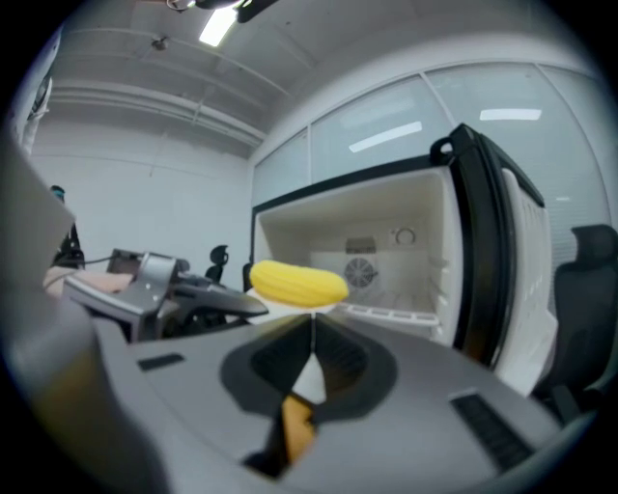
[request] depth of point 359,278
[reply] 37.4 centimeters
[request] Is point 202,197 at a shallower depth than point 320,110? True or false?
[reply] false
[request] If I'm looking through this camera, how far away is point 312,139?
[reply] 116.8 centimeters
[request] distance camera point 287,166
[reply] 139.4 centimeters
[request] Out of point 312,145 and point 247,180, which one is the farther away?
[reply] point 247,180
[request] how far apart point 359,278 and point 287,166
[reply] 141.1 centimeters
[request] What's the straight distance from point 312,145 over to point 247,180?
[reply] 131.2 centimeters
